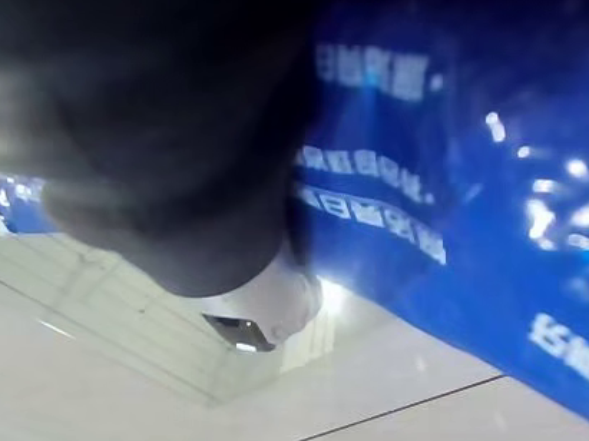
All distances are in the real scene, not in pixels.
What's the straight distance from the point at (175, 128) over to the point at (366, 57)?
1.2 inches.

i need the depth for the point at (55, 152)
2.5 inches.

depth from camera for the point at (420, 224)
2.9 inches.

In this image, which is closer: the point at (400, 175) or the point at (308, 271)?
The point at (400, 175).

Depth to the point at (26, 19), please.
1.9 inches.

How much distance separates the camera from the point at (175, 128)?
2.5 inches.

